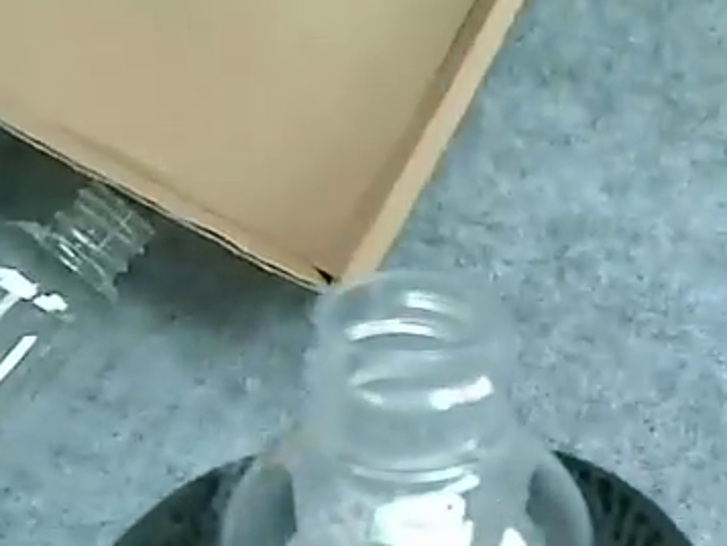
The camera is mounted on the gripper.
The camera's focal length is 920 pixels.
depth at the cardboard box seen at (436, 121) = 19.7 cm.
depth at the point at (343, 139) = 23.6 cm.
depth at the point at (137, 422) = 23.4 cm.
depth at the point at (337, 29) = 23.6 cm.
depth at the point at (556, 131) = 24.0 cm.
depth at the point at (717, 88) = 24.3 cm.
